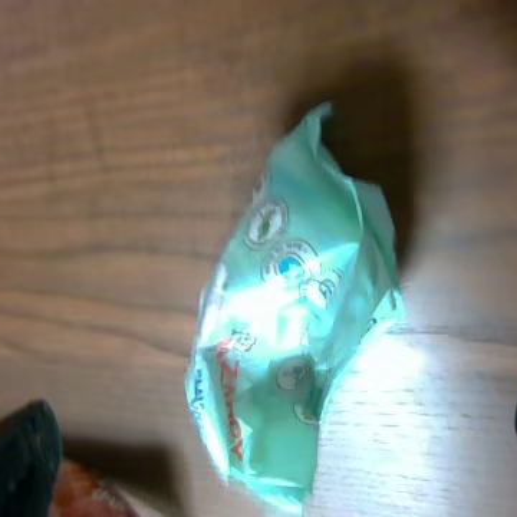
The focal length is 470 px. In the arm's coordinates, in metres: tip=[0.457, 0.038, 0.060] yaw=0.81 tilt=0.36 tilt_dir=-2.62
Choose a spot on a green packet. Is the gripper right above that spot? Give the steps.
Green packet: pixel (302, 287)
Going straight down, the gripper lands at: (303, 370)
Offset right in the image ≈ -0.002 m
Offset up in the image ≈ 0.021 m
Image right, in the arm's axes = (cos(yaw), sin(yaw)) = (cos(0.81), sin(0.81)) = (0.689, 0.724)
Image up, in the arm's axes = (-sin(yaw), cos(yaw)) = (-0.724, 0.689)
Move = offset right × image right + offset up × image up = -0.002 × (0.689, 0.724) + 0.021 × (-0.724, 0.689) = (-0.017, 0.013) m
Goal = tip + move = (0.457, 0.038) + (-0.017, 0.013) = (0.440, 0.051) m
Distance to move = √((-0.017)² + 0.013²) = 0.021 m
Lined up (within 0.02 m)? 0.021 ≥ 0.02, so no
